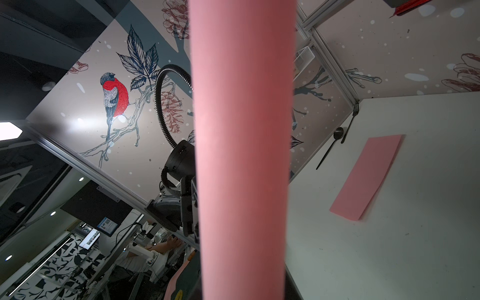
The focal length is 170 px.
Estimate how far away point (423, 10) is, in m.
0.458
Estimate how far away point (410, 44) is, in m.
0.531
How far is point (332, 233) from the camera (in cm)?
49.5
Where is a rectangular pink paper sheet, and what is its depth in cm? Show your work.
Location: (372, 165)
Endpoints: (344, 217), (388, 136)
Apparent span = √((388 − 344)² + (217 − 136)²) = 92 px
True span ≈ 30.0 cm
Distance = focal length × true span / apparent span = 170 × 30.0 / 92 = 55.4 cm
